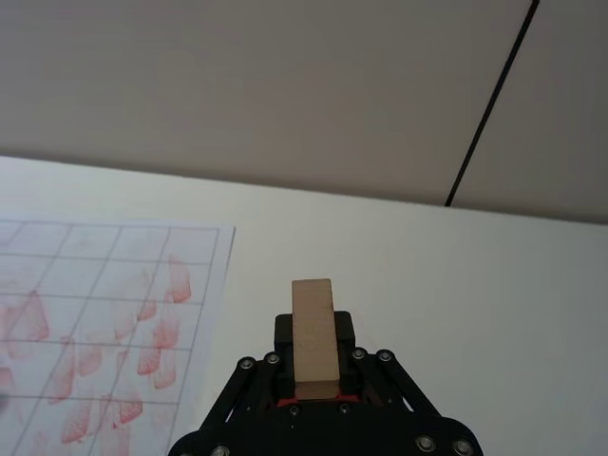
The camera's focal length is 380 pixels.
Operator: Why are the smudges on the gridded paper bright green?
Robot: The smudges aren't green; they are a pale red.
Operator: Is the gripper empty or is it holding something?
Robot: It is holding something, a light brown wooden block.
Operator: Find the depth of the surface at (x=407, y=421). Answer in a sentence.
Robot: Its depth is about 115 millimetres.
Operator: What is the Euclidean distance between the surface at (x=46, y=234) and the surface at (x=407, y=421)? Tell me briefly.
Robot: Estimated: 291 millimetres.
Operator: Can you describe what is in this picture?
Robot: A black robotic gripper holds a wooden block above a white surface, with a gridded sheet of paper covered in reddish smudges on the left and a plain pale wall behind.
Operator: How far into the scene is the surface at (x=575, y=252), counting from the camera? Answer in a sentence.
Robot: I'd say 295 millimetres.
Operator: please estimate depth for the point @ (x=313, y=336)
Answer in a sentence.
Robot: It's about 154 millimetres away.
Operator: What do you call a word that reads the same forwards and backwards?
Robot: It is called a palindrome.
